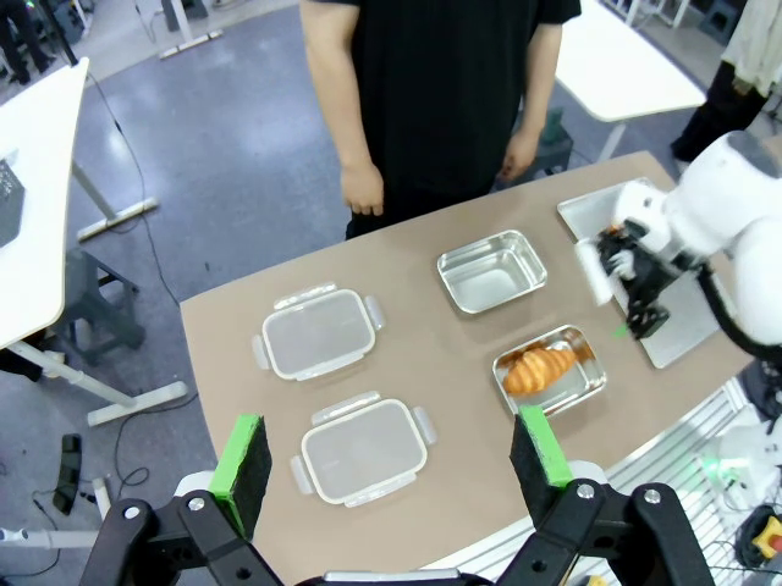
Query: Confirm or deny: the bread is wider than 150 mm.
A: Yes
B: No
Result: B: No
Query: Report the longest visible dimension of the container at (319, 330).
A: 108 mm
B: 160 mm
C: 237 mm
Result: C: 237 mm
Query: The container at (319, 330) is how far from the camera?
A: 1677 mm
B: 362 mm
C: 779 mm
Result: C: 779 mm
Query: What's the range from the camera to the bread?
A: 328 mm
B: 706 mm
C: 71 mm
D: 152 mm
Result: B: 706 mm
